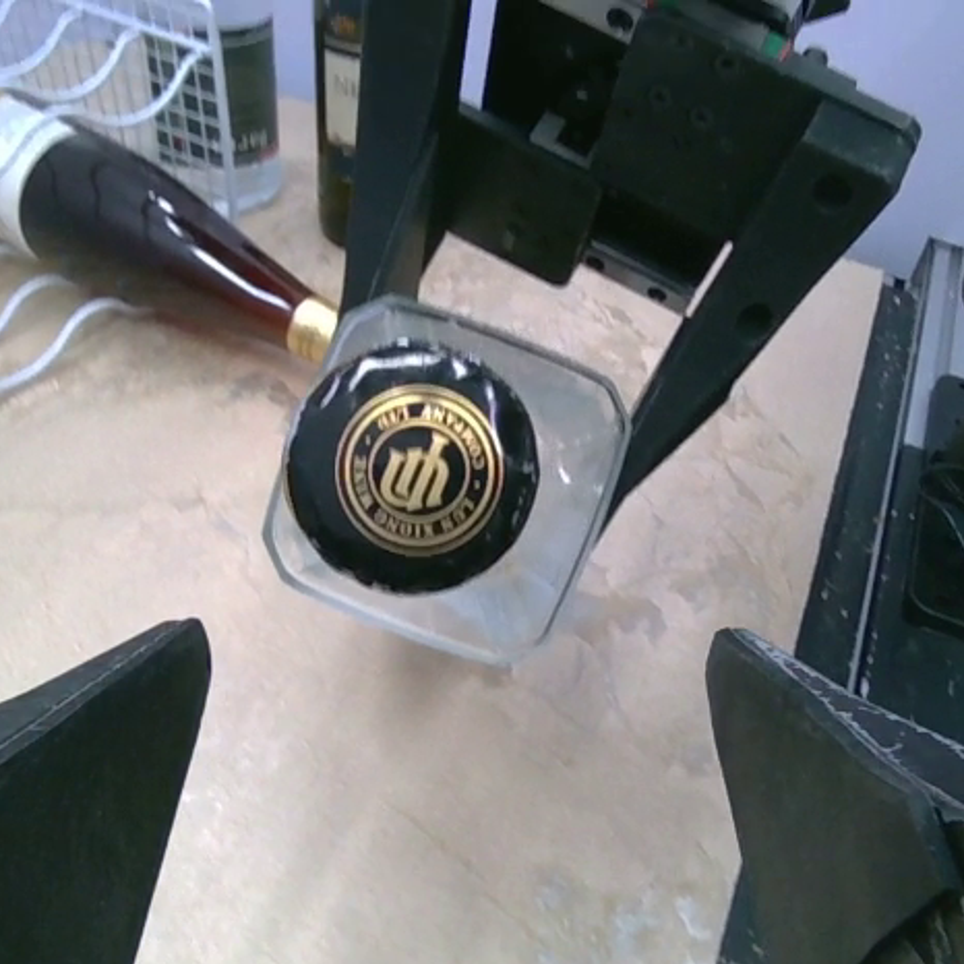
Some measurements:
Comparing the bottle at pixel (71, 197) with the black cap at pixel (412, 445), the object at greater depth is the bottle.
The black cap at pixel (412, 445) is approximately 1 in in width.
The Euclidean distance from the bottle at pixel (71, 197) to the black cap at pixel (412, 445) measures 16 in.
